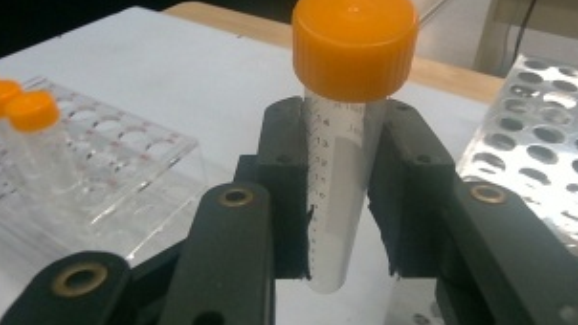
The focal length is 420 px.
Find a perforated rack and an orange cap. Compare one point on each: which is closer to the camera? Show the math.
Perforated rack: pixel (136, 161), depth ~ 24.0 cm
Orange cap: pixel (355, 18), depth ~ 6.0 cm
Comparison: 6.0 < 24.0
Answer: orange cap
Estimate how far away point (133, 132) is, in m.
0.27
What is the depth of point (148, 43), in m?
0.52
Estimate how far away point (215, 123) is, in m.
0.39
